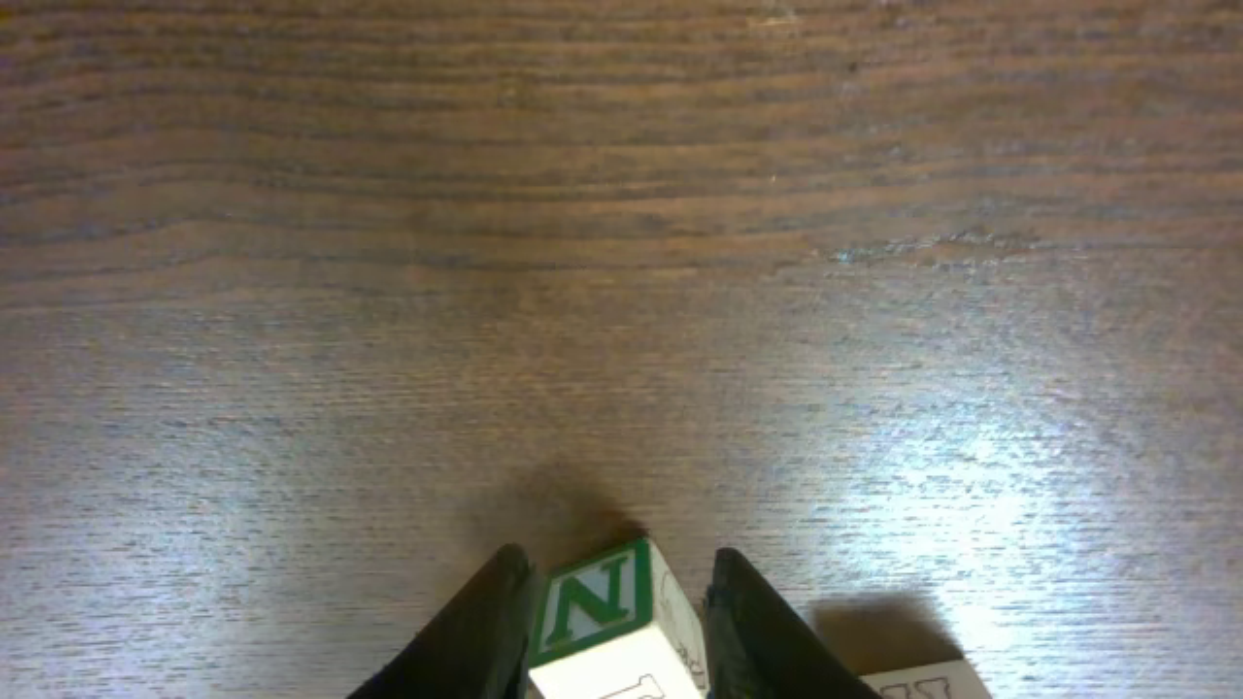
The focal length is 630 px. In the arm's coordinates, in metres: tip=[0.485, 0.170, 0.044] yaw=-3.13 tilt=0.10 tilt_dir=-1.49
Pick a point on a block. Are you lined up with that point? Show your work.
Block: at (618, 633)
Going straight down, the gripper lands at: (618, 429)
Offset right in the image ~ 0.001 m
Offset up in the image ~ -0.028 m
Image right, in the arm's axes = (cos(yaw), sin(yaw)) = (cos(-3.13), sin(-3.13)) = (-1.000, -0.012)
Image up, in the arm's axes = (-sin(yaw), cos(yaw)) = (0.012, -1.000)
Move = offset right * image right + offset up * image up = 0.001 * (-1.000, -0.012) + (-0.028) * (0.012, -1.000) = (-0.001, 0.028) m
Target = tip + move = (0.485, 0.170) + (-0.001, 0.028) = (0.484, 0.198) m
Length of the move = sqrt((-0.001)**2 + 0.028**2) = 0.028 m
Lined up (within 0.02 m)? 0.028 >= 0.02, so no
